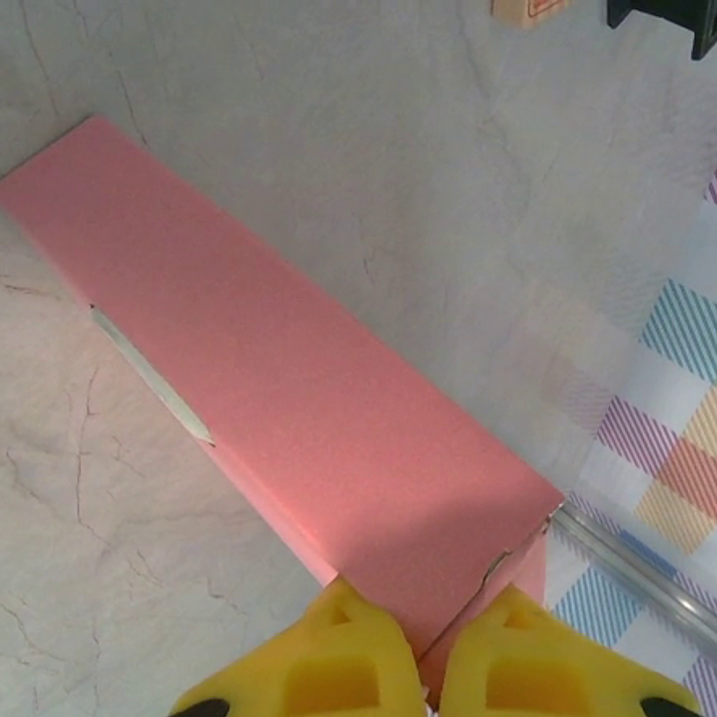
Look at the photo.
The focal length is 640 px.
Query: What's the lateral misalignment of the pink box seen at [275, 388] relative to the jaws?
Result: left 2.4 centimeters
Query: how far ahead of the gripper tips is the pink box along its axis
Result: around 1.9 centimeters
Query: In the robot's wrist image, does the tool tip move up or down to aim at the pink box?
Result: up
